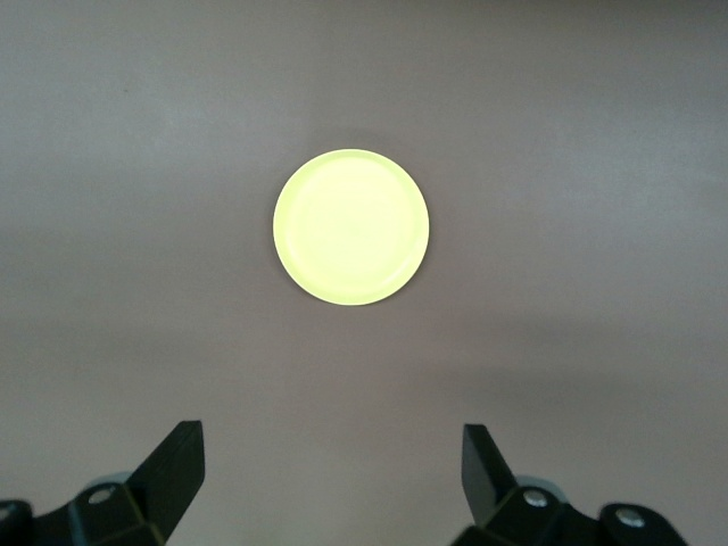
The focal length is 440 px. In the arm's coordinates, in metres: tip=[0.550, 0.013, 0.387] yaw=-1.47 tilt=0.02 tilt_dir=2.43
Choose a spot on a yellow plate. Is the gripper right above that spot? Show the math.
Yellow plate: pixel (349, 218)
Going straight down, the gripper lands at: (360, 282)
Error right in the picture ≈ -0.011 m
Error up in the picture ≈ 0.078 m
Picture right, in the arm's axes = (cos(yaw), sin(yaw)) = (cos(-1.47), sin(-1.47)) = (0.101, -0.995)
Picture up, in the arm's axes = (-sin(yaw), cos(yaw)) = (0.995, 0.101)
Move = error right · picture right + error up · picture up = -0.011 · (0.101, -0.995) + 0.078 · (0.995, 0.101) = (0.076, 0.019) m
Target = tip + move = (0.550, 0.013) + (0.076, 0.019) = (0.626, 0.032) m
Distance to move = √(0.076² + 0.019²) = 0.078 m
Lined up (within 0.02 m)? 0.078 ≥ 0.02, so no
